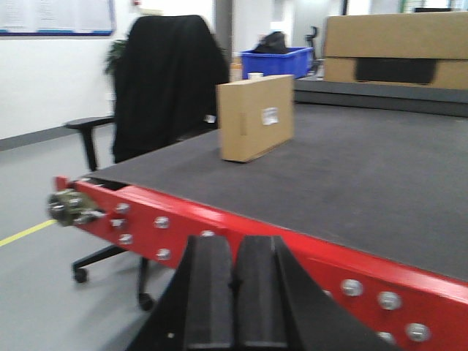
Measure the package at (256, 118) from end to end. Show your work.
Real span: about 15.6 cm
Edge pixels: (255, 78), (257, 157)
Apparent span = sqrt((257 - 255)^2 + (157 - 78)^2) = 79 px
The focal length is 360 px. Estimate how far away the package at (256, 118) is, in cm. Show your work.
Distance from the camera = focal length * real span / apparent span = 360 * 15.6 / 79 = 71.1 cm
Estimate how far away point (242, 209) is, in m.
0.518
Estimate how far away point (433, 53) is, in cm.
122.6
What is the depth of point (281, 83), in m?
0.763
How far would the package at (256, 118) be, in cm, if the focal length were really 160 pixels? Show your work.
Distance from the camera = focal length * real span / apparent span = 160 * 15.6 / 79 = 31.6 cm
